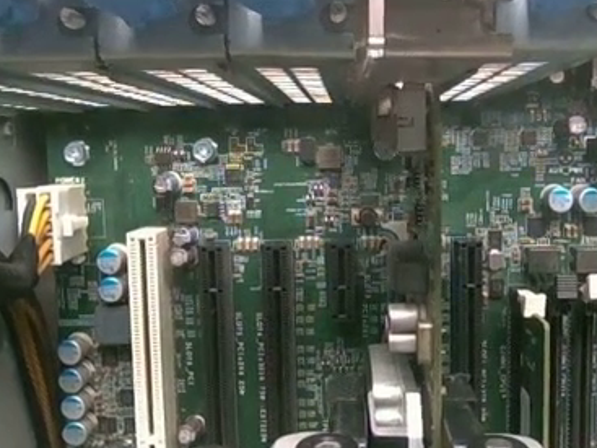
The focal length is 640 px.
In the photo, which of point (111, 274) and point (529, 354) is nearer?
point (529, 354)

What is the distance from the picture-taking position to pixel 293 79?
13.1 cm

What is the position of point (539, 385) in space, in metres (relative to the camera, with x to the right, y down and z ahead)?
(0.072, 0.049, 0.188)

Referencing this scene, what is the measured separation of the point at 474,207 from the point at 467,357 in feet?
0.161

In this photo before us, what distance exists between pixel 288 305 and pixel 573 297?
3.54 inches

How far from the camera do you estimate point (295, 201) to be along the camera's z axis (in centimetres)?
21.0

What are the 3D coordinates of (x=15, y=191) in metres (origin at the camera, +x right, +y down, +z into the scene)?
(-0.088, -0.010, 0.208)

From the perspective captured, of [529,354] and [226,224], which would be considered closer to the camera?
[529,354]

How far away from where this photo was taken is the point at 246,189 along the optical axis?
21.1 cm

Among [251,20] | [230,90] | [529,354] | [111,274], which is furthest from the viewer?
[111,274]

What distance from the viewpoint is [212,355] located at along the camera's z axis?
0.711 ft

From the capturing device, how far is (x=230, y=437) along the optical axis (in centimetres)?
21.9

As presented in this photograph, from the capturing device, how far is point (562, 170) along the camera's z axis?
202 mm

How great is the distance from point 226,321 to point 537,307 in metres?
0.099

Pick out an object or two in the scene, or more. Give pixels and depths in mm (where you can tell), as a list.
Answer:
- gpu (417, 295)
- green motherboard (282, 188): 210 mm

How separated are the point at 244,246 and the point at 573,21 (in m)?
0.138

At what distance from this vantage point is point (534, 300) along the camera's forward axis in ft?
0.620

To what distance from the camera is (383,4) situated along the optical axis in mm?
97
